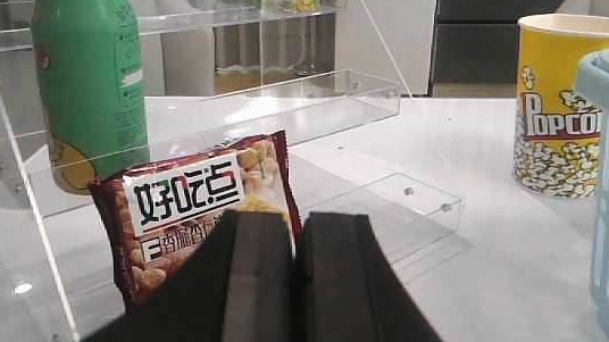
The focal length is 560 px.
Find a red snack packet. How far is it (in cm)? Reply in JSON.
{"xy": [160, 207], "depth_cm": 34.8}
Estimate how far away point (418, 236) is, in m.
0.518
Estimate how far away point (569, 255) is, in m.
0.489
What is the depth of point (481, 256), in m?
0.487
